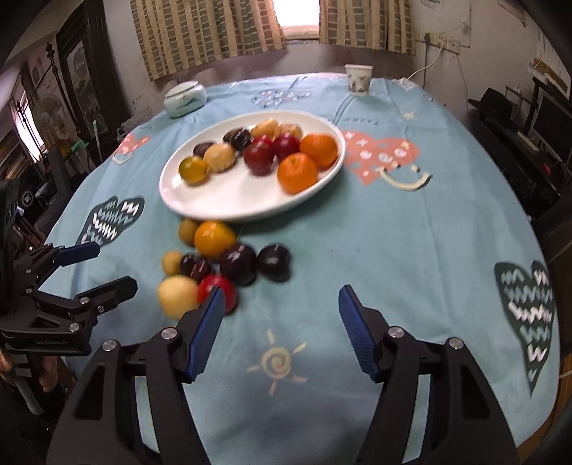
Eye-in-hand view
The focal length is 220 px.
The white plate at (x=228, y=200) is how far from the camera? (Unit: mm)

Approximately 255 millimetres.

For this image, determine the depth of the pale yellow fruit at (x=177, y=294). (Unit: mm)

157 millimetres from the camera.

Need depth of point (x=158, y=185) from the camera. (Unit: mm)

313 millimetres from the camera.

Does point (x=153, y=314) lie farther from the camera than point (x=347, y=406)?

yes

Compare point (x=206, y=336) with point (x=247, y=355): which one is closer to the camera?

Pretty sure it's point (x=206, y=336).

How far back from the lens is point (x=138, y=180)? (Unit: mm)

The camera is 337 millimetres from point (x=138, y=180).

